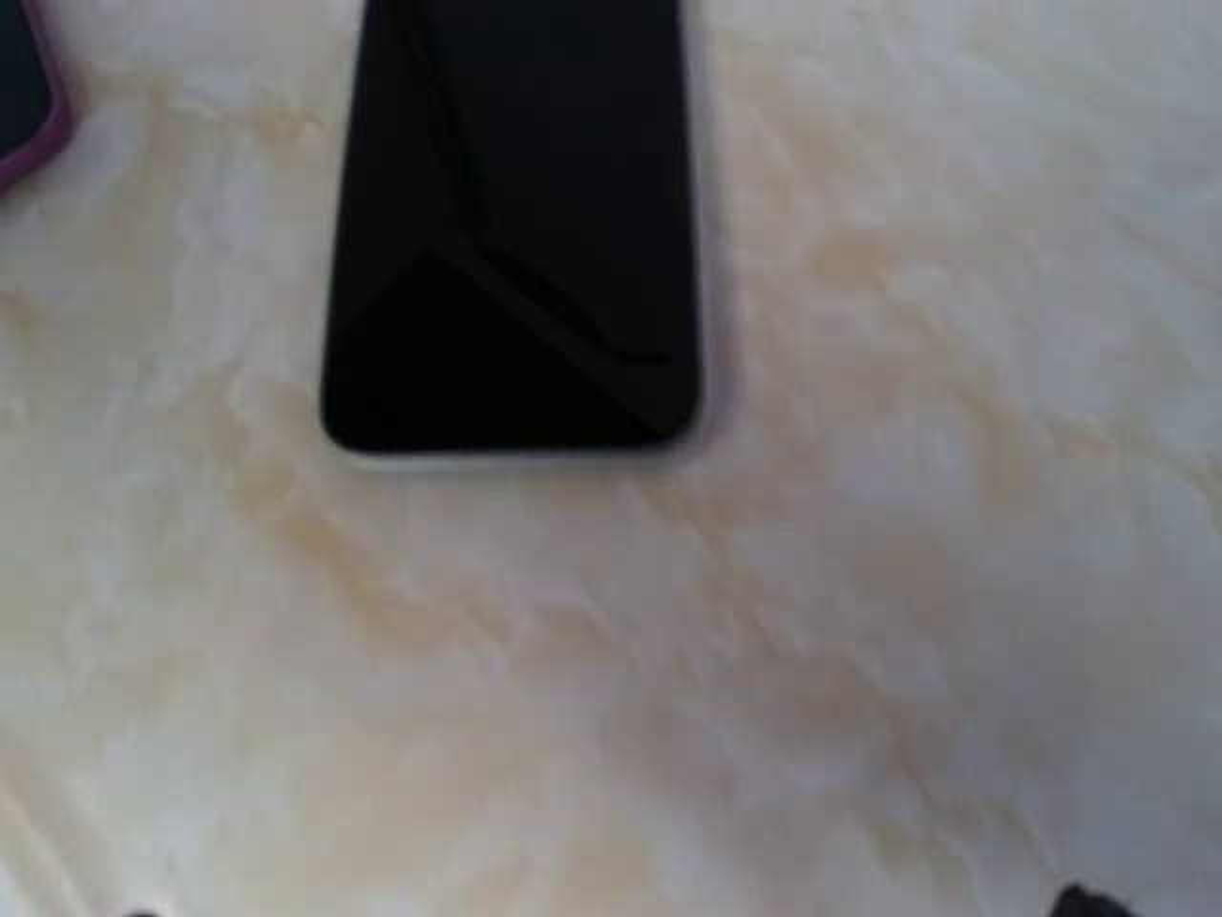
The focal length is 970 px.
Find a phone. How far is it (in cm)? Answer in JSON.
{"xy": [516, 316], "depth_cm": 17.6}
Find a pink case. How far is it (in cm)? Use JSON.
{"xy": [52, 134], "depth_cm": 20.2}
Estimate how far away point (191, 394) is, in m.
0.188
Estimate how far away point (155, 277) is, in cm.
19.6
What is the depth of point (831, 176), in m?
0.188
